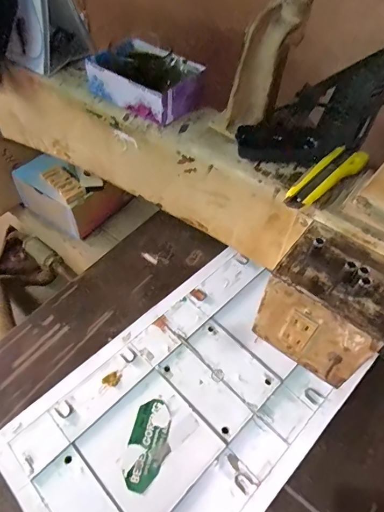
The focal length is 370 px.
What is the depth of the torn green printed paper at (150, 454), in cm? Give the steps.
Edge pixels: (163, 400), (134, 492)
Actual size across the view ≈ 14.0 cm
Size in pixels = √((163 - 134)² + (492 - 400)²) = 96 px
Distance from the camera = focal length × actual size / size in pixels = 370 × 14.0 / 96 = 54.0 cm
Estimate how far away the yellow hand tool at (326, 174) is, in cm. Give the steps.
Edge pixels: (285, 202), (362, 150)
Actual size across the view ≈ 10.8 cm
Size in pixels = √((362 - 285)² + (202 - 150)²) = 93 px
Distance from the camera = focal length × actual size / size in pixels = 370 × 10.8 / 93 = 43.0 cm
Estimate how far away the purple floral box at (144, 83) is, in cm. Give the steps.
Edge pixels: (85, 58), (198, 105)
Actual size across the view ≈ 17.0 cm
Size in pixels = √((198 - 85)² + (105 - 58)²) = 122 px
Distance from the camera = focal length × actual size / size in pixels = 370 × 17.0 / 122 = 51.6 cm
